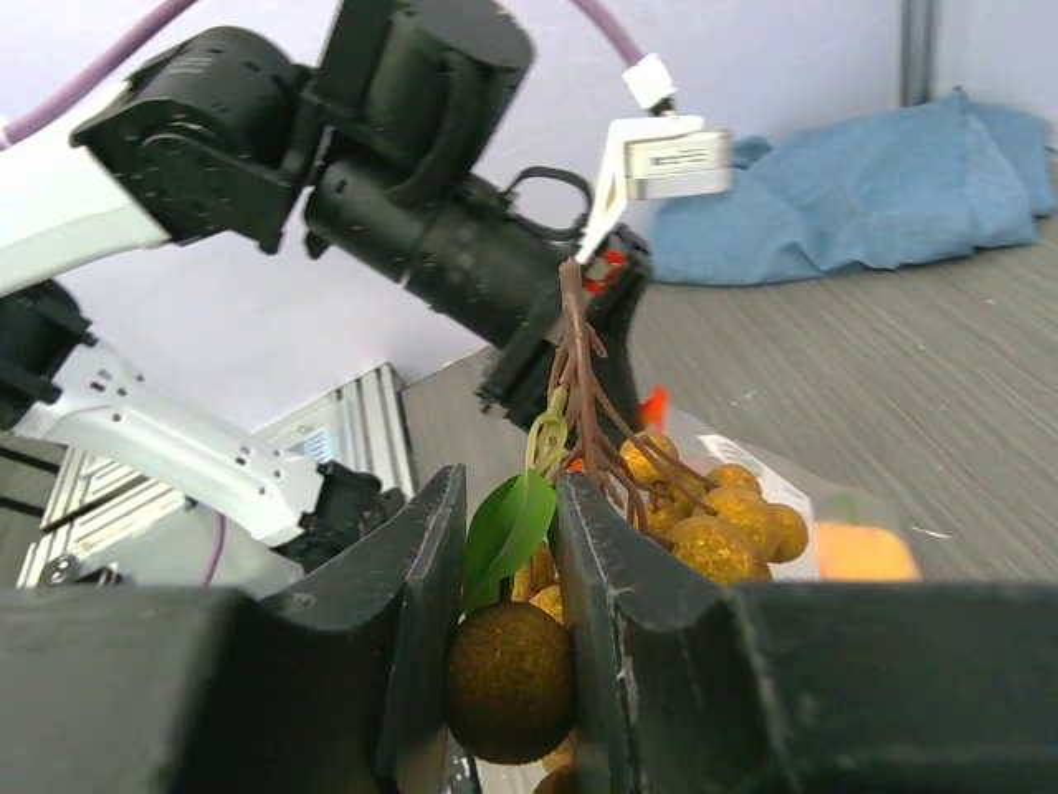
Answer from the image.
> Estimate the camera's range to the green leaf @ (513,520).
About 13.2 centimetres from the camera.
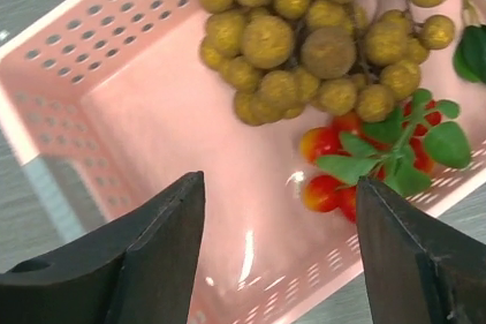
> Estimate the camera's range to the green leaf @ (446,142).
About 24.1 centimetres from the camera.
